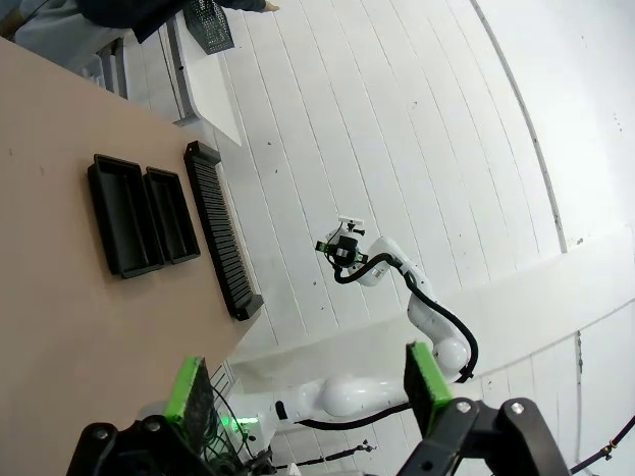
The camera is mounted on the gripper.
### Does the point at 245,223 or the point at 16,105 sit farther from the camera?
Comparing how far the point at 245,223 and the point at 16,105 are from the camera, the farther is the point at 245,223.

### Is it the case that the point at 203,117 is closer to the camera than the point at 309,306?
yes

### Camera distance of the point at 421,95?
The camera depth at the point at 421,95 is 6.6 ft.

### What's the depth to the point at 464,203?
The camera depth at the point at 464,203 is 6.6 ft.

### distance camera the point at 299,118
Seen from the camera, the point at 299,118 lies at a depth of 6.8 ft.

### Could you tell me how far apart the point at 464,203 and the point at 203,117 really are?
In the real scene, the point at 464,203 and the point at 203,117 are separated by 5.0 ft, point to point.

